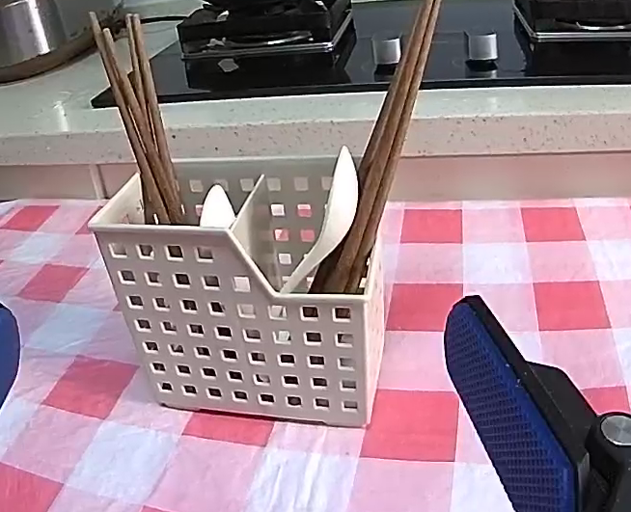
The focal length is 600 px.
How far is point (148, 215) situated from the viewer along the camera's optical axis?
0.352 metres

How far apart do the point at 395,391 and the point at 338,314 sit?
10.4 centimetres

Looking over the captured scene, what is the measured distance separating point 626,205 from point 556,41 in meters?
0.248

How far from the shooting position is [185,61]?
749 millimetres

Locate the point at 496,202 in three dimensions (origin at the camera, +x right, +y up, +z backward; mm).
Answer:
(176, 48, -560)

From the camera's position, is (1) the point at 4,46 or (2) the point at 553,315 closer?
(2) the point at 553,315

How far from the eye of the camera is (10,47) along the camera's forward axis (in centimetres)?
79.1

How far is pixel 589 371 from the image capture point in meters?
0.365

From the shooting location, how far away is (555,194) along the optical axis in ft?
1.788

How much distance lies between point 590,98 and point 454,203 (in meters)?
0.167

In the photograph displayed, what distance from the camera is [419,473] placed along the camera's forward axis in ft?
1.062

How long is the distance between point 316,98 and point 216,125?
106mm

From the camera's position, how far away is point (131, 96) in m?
0.346

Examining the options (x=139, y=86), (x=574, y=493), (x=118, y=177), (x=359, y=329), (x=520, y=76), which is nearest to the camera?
(x=574, y=493)

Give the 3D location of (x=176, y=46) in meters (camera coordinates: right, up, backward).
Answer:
(-0.206, 0.311, -0.834)

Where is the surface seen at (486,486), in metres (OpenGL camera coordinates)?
(0.098, -0.132, -0.310)

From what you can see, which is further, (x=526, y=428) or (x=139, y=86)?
(x=139, y=86)

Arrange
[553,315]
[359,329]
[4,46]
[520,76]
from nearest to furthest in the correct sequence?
[359,329] < [553,315] < [520,76] < [4,46]

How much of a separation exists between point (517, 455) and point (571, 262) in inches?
16.40

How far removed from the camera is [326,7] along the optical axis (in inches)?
27.92

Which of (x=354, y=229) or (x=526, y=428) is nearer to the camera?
(x=526, y=428)

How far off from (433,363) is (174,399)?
0.567 feet

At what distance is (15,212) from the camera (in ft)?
2.160
